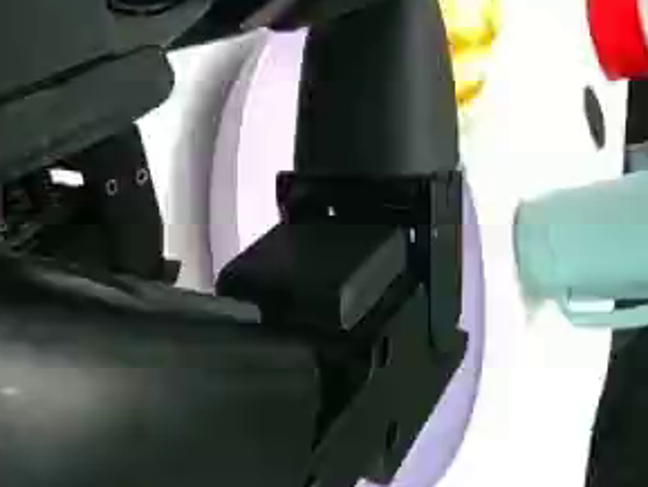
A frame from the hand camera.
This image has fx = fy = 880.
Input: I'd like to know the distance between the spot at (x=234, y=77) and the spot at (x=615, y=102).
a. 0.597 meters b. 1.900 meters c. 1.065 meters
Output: a
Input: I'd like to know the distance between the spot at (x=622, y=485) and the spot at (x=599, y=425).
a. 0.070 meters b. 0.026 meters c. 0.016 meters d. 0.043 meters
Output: a
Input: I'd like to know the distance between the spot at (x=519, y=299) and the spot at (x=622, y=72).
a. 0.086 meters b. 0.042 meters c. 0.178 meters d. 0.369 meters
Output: d
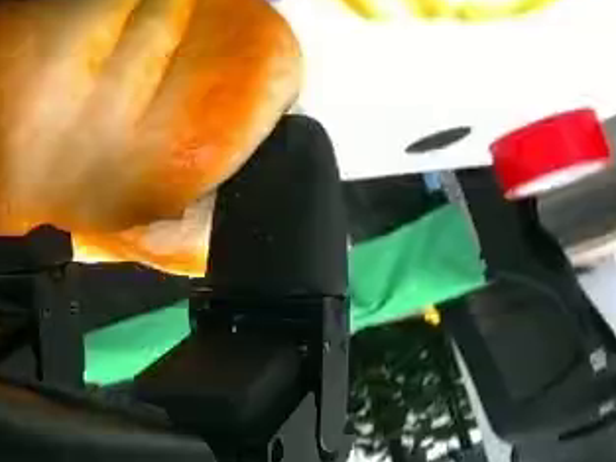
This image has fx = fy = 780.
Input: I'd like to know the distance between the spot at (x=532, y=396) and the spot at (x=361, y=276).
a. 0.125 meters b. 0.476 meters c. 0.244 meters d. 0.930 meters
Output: b
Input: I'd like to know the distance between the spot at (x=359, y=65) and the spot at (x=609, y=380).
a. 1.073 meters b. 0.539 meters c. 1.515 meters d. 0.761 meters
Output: a
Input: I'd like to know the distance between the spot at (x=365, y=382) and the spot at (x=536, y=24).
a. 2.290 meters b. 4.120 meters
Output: b
